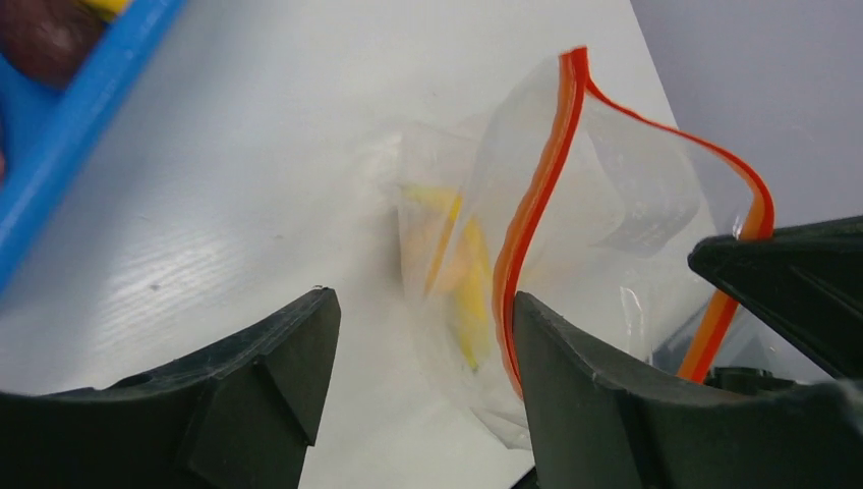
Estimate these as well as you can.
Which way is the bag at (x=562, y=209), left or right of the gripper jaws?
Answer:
That's right.
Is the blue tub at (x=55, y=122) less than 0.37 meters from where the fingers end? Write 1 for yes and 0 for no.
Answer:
1
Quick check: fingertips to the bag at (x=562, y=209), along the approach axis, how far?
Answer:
The bag at (x=562, y=209): 272 millimeters.
